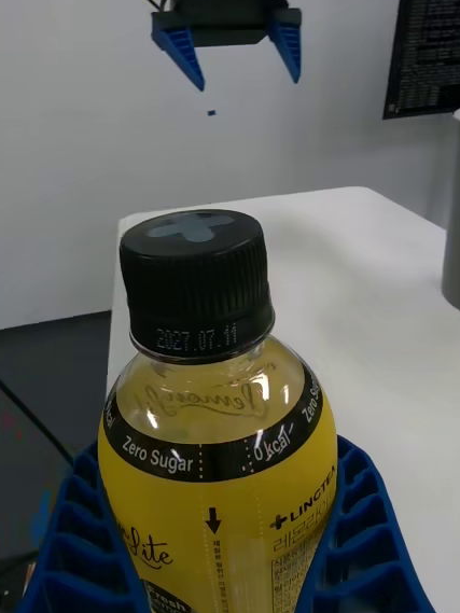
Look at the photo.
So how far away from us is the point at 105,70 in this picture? 150.9 centimetres
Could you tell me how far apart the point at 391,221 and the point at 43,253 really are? 144.0 centimetres
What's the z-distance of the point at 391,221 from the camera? 84.2 centimetres
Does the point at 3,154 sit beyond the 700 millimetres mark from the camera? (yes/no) yes
